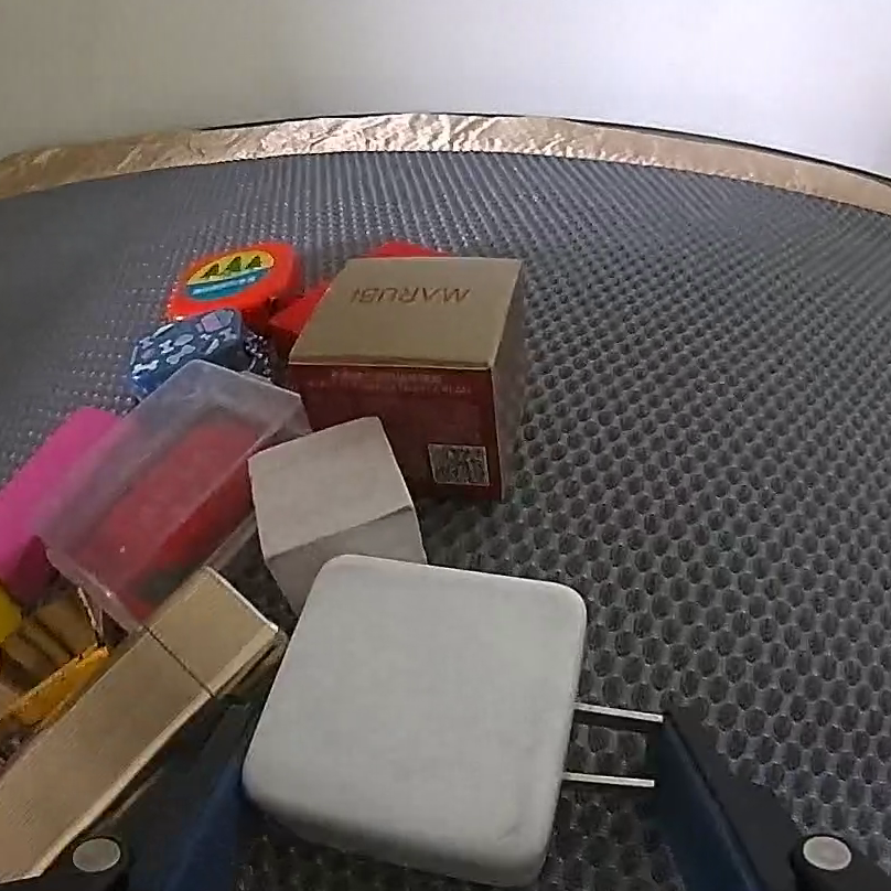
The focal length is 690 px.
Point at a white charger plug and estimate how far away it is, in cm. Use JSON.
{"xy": [421, 710], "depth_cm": 10.2}
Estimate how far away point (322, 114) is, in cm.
42.7
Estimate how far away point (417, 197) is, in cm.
28.7
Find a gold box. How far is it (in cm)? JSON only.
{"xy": [113, 721], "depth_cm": 12.4}
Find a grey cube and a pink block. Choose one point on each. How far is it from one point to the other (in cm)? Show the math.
Grey cube: pixel (333, 501), depth: about 13.9 cm
Pink block: pixel (46, 490), depth: about 16.6 cm
Offset in the image plane: about 9.1 cm
Depth offset = 16.6 - 13.9 = 2.7 cm
Total distance = sqrt(offset in the image plane^2 + depth offset^2) = sqrt(9.1^2 + 2.7^2) = 9.5 cm
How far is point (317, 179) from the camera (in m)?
0.316
